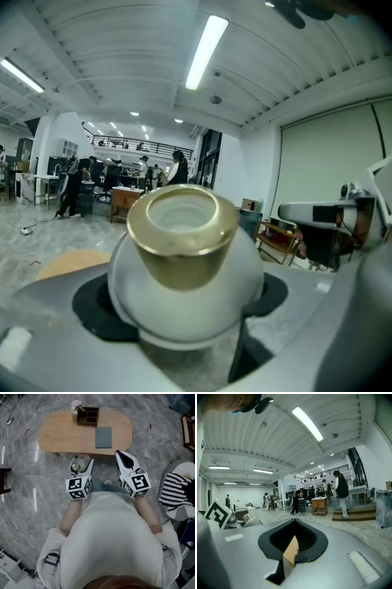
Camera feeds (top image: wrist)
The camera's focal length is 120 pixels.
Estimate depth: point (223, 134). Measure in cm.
roughly 357.4cm
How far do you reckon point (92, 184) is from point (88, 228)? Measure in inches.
roughly 41.3in
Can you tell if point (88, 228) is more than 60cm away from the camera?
yes
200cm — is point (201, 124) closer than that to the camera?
no
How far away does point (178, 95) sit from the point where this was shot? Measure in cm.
roughly 179.5cm
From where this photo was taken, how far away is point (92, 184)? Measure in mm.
roughly 1906mm
